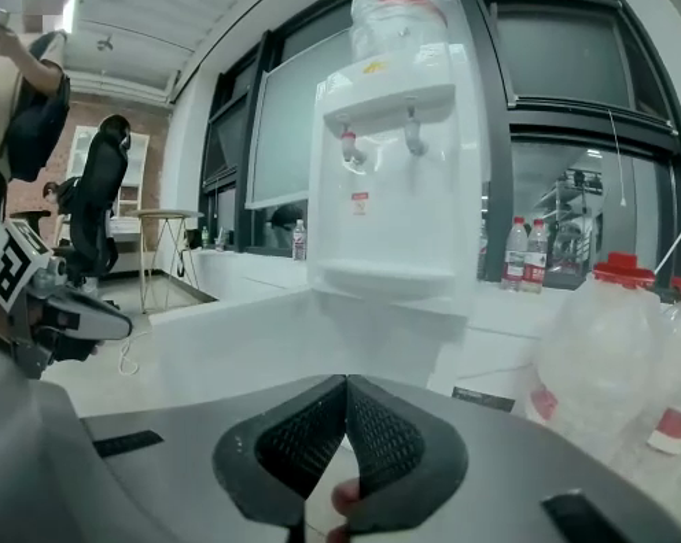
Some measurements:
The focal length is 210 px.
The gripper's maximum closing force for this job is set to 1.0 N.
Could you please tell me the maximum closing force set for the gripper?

1.0 N

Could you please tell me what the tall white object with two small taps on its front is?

A water dispenser

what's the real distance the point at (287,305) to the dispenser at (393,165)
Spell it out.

three hundred eleven millimetres

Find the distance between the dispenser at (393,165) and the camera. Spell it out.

three hundred twenty-seven millimetres

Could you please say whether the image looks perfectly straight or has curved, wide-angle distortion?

Curved, wide-angle distortion

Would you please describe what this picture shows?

A gripper with dark textured fingers is in front of a white water dispenser by some windows, with plastic bottles nearby and people in the background on the left.

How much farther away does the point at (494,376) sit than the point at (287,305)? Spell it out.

eighty-one millimetres

